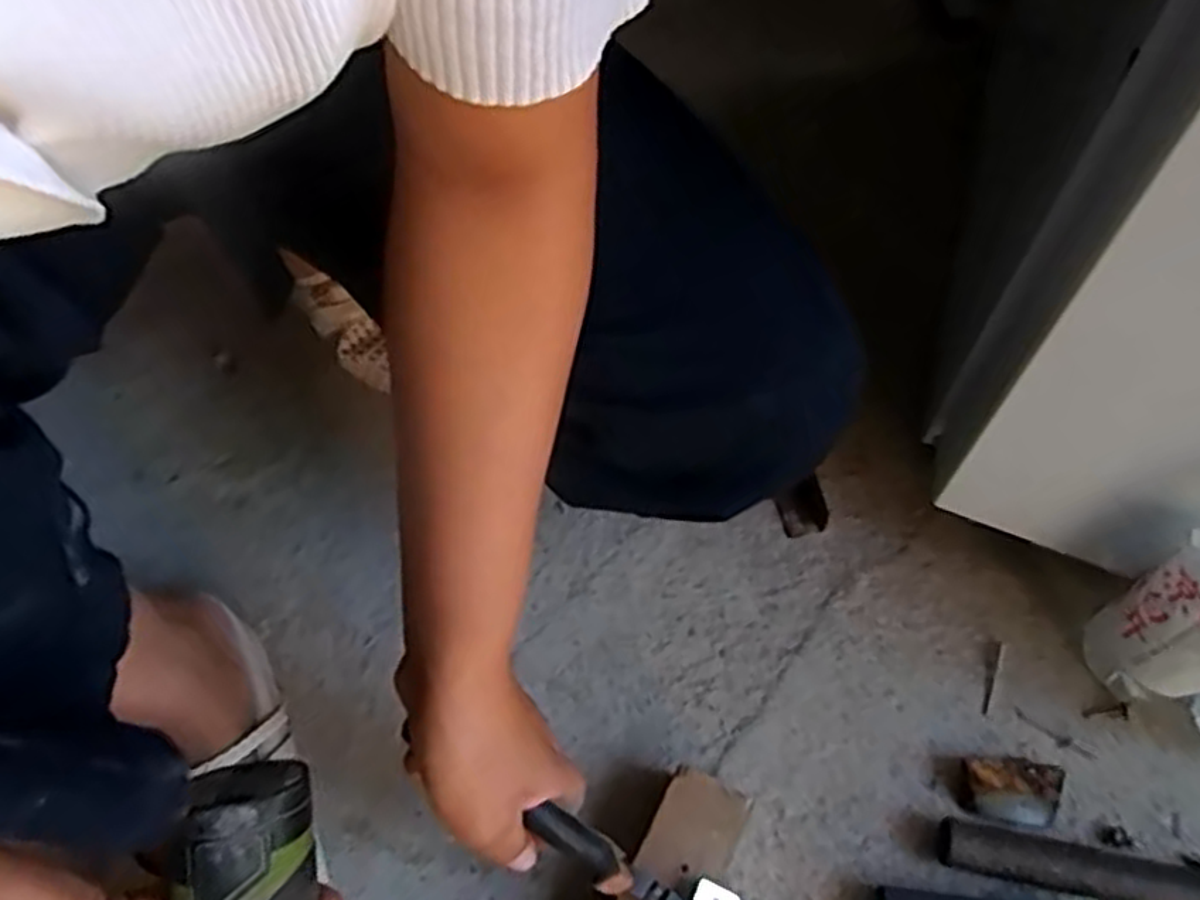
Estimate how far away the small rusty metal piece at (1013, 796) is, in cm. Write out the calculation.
Edge pixels: (963, 772), (1062, 790)
Real size ≈ 6.1 cm
Size in the image = √((1062 - 963)² + (790 - 772)²) = 101 px
Focal length ≈ 860 px
Distance from the camera = focal length · real size / size in the image = 860 · 6.1 / 101 = 51.9 cm
